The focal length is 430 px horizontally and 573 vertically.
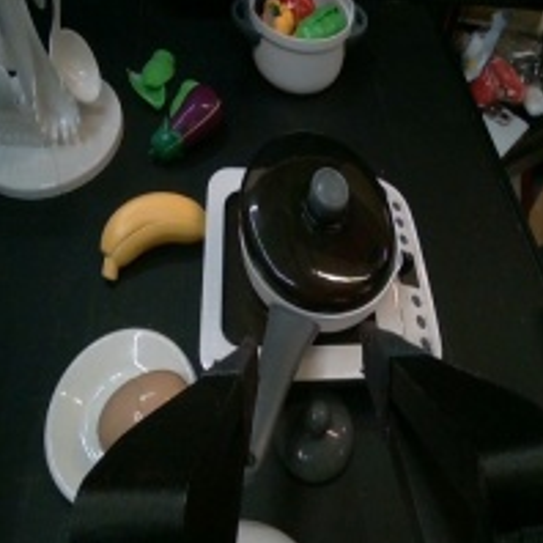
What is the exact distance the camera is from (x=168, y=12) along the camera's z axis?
0.534 meters

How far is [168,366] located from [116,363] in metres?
0.036

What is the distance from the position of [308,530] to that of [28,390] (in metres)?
0.203

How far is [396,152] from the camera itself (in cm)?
44.5

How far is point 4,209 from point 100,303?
0.377 feet

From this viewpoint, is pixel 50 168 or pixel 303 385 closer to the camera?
pixel 303 385

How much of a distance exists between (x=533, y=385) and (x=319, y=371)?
0.184 m

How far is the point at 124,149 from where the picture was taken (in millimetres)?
420

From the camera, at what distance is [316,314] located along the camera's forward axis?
27.1cm

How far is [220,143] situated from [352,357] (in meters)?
0.226

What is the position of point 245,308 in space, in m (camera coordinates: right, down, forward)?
(-0.018, 0.020, 0.303)

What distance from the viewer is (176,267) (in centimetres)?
36.0

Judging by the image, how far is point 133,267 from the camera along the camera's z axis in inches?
14.08

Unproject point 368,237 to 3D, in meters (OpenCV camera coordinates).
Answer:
(0.066, -0.017, 0.288)

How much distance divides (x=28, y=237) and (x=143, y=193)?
9.5 centimetres

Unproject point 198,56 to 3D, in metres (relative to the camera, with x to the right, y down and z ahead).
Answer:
(-0.082, -0.183, 0.497)

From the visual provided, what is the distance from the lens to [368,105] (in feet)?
1.569

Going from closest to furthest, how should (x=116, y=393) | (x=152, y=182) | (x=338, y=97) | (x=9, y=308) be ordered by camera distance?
(x=116, y=393) < (x=9, y=308) < (x=152, y=182) < (x=338, y=97)

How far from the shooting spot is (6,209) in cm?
37.7

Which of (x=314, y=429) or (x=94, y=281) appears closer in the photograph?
(x=314, y=429)

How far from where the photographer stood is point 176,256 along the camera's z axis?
36.5cm

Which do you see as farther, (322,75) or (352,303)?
(322,75)

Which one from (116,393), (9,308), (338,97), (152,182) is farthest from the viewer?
(338,97)
